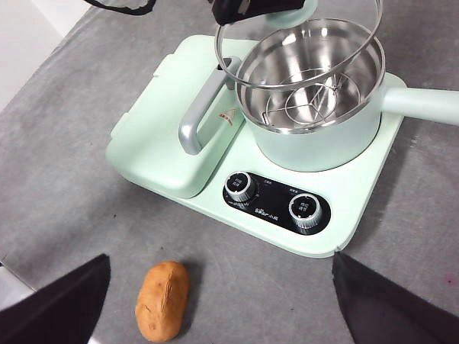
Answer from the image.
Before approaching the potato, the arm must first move 6.7 centimetres left and 20.1 centimetres down.
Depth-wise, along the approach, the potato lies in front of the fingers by 21.7 centimetres.
